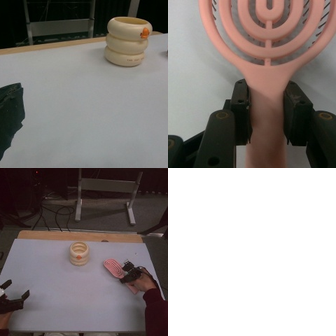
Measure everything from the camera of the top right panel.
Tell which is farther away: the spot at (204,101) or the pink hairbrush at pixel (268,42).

The spot at (204,101)

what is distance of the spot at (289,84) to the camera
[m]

0.08 meters

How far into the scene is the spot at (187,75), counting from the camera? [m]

0.11 meters

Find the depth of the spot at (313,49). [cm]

7 centimeters

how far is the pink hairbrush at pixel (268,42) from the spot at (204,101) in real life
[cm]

7 centimeters

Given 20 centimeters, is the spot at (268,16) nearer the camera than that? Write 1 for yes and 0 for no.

1

